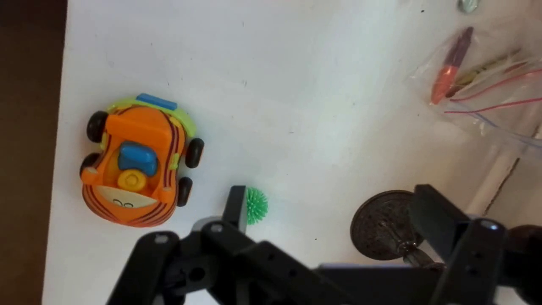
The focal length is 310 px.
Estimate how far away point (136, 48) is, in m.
0.266
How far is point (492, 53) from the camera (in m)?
0.296
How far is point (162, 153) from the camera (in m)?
0.247
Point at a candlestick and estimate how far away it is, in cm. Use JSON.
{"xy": [381, 224], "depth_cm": 34.9}
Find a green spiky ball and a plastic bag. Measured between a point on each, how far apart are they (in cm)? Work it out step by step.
Green spiky ball: pixel (257, 206), depth ≈ 29.7 cm
Plastic bag: pixel (474, 80), depth ≈ 30.1 cm
Gap in the image plane ≈ 24.2 cm
Depth gap = 30.1 - 29.7 = 0.4 cm
Distance = sqrt(gap in the image plane^2 + depth gap^2) = sqrt(24.2^2 + 0.4^2) = 24.2 cm
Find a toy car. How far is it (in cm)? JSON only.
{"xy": [136, 169], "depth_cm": 25.4}
